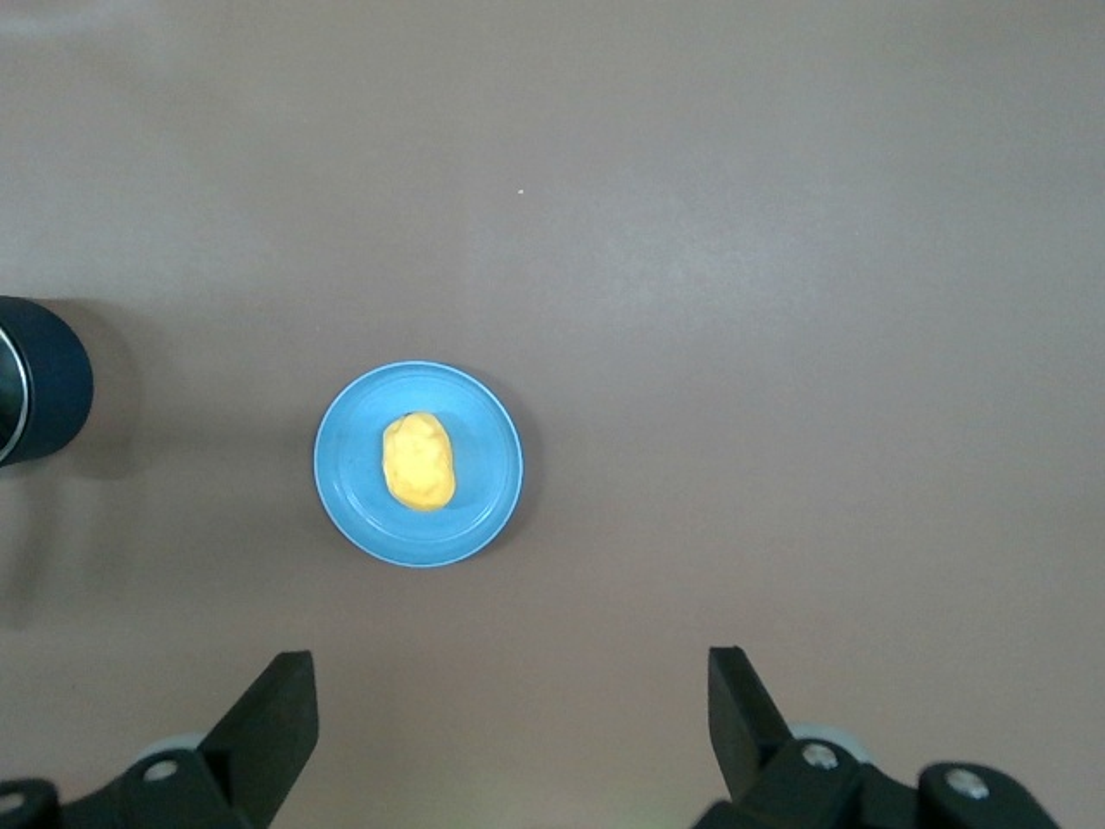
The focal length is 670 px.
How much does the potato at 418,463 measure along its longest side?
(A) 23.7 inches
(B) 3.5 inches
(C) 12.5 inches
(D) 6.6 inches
(B) 3.5 inches
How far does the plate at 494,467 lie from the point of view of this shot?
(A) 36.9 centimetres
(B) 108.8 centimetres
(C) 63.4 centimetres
(C) 63.4 centimetres
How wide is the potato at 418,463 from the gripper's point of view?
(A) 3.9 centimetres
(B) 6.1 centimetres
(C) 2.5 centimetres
(B) 6.1 centimetres
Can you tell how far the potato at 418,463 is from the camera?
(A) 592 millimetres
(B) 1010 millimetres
(A) 592 millimetres
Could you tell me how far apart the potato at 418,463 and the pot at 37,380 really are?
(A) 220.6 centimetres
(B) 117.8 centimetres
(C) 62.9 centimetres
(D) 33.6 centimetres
(D) 33.6 centimetres
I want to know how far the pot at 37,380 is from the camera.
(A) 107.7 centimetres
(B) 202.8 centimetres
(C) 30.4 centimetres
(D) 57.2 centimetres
(D) 57.2 centimetres
